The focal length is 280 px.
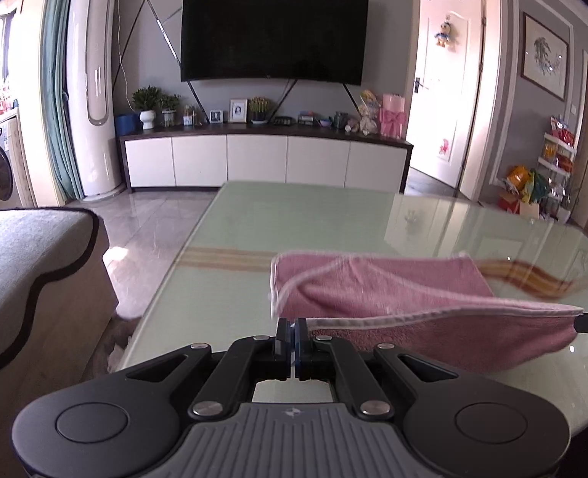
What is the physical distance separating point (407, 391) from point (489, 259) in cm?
54.4

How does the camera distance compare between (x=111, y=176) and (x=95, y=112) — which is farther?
(x=111, y=176)

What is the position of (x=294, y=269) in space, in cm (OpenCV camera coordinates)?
(0.0, 4.2, 39.2)

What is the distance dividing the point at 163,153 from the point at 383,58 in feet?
5.244

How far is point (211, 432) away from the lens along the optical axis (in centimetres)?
5.0

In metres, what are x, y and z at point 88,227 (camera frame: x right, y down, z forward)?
(-0.569, -0.040, 0.644)

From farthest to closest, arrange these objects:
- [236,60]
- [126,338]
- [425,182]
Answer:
[425,182] → [236,60] → [126,338]

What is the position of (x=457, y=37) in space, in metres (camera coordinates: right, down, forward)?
(1.445, -1.825, 1.756)

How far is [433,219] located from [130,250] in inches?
51.12

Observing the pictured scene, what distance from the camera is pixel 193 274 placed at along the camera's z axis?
15.27 inches

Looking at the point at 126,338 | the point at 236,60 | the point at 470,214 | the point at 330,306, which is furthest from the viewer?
the point at 236,60

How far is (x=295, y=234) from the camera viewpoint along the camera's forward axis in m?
0.496

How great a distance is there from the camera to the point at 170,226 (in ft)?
4.782

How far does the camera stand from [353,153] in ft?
5.406

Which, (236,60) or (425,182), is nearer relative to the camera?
(236,60)

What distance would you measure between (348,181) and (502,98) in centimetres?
153.3

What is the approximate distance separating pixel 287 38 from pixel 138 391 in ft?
6.327

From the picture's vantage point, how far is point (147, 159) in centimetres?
169.2

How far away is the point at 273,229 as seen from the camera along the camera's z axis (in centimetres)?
51.0

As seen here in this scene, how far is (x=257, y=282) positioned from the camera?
38.3 cm

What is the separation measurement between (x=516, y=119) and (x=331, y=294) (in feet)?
8.147

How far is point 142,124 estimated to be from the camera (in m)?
1.791

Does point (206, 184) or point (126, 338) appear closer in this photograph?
point (126, 338)
